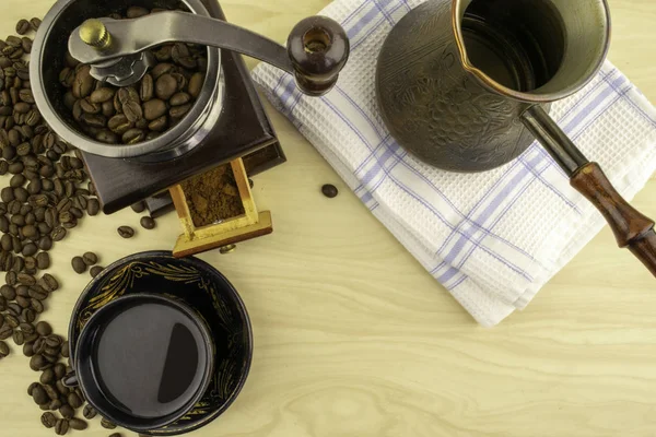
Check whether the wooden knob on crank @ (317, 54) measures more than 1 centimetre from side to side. Yes.
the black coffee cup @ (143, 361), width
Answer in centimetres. Looks like 7.6 centimetres.
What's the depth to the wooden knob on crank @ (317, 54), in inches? I'd estimate 13.0 inches.
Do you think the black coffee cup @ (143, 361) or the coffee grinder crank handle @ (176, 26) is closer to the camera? The coffee grinder crank handle is closer.
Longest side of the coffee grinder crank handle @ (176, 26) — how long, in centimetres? Looks like 11.3 centimetres.
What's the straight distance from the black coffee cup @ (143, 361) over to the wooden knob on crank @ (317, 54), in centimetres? My estimate is 21.9 centimetres.
